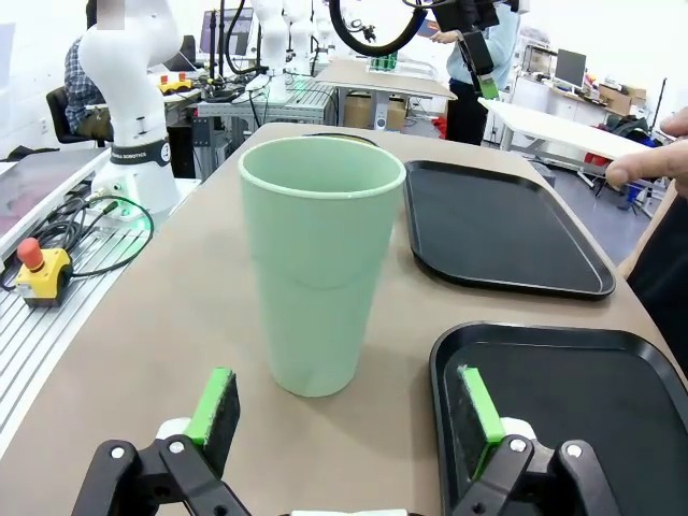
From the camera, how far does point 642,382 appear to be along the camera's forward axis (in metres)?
0.277

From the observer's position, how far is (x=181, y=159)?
7.044 ft

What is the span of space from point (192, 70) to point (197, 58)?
2.883 ft

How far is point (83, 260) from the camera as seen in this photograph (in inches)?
23.10

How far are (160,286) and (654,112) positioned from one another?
475.8 centimetres

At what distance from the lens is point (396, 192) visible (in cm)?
18.2

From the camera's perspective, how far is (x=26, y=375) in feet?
1.240

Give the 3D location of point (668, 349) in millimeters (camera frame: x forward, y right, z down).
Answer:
(316, 361, 93)

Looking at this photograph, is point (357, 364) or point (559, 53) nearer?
point (357, 364)

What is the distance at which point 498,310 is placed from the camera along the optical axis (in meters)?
0.359

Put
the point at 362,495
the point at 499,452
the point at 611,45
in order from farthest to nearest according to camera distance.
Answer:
the point at 611,45 → the point at 362,495 → the point at 499,452

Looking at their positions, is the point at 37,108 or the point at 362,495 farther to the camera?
the point at 37,108

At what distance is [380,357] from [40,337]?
1.624 ft

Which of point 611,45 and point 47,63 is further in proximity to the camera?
point 611,45

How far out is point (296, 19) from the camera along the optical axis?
209.6 cm

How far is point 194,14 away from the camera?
314.0cm

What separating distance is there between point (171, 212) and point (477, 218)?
57.2cm

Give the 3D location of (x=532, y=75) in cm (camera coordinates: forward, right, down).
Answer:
(365.8, 212.2, -216.7)

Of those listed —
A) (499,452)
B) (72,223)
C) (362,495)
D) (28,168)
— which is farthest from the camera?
(28,168)

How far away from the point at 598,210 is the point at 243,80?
305.3 cm

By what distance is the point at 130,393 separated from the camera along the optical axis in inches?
9.63

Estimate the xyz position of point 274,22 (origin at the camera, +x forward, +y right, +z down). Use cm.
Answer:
(145.9, -31.5, -108.6)

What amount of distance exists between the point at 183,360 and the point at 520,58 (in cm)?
494.1
